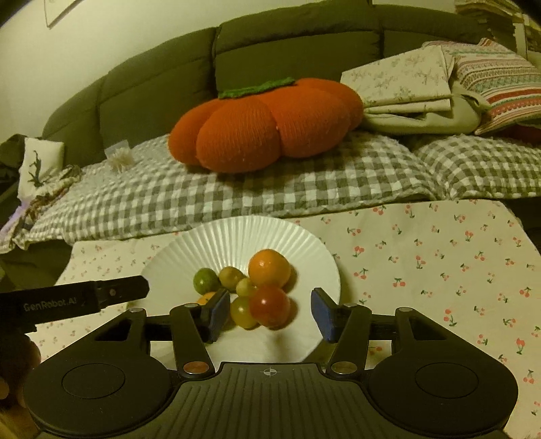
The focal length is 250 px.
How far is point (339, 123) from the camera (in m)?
0.327
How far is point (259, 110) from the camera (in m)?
0.329
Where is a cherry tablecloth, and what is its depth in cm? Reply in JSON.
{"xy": [439, 263], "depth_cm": 23.6}
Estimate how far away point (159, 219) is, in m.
0.386
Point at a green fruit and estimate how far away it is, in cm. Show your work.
Location: (206, 281)
Endpoints: (193, 287), (217, 275)
Span in the image = √((217 − 193)² + (287 − 275)²) = 27 px
True span ≈ 2.8 cm
Depth = focal length × true span / span in the image = 250 × 2.8 / 27 = 25.9 cm
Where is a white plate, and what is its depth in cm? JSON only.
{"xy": [236, 236], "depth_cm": 30.0}
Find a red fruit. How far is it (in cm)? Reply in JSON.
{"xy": [269, 305], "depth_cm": 19.9}
